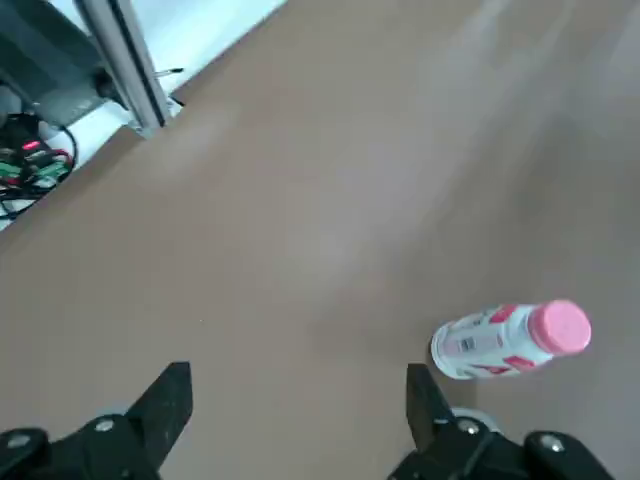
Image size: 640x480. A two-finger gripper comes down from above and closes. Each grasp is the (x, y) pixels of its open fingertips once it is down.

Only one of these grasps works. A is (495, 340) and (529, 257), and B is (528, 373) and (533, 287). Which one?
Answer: B

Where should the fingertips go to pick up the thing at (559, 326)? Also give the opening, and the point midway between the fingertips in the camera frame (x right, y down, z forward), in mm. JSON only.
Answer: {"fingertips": [[518, 295], [545, 371]], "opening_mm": 63, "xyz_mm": [174, 72, 320]}

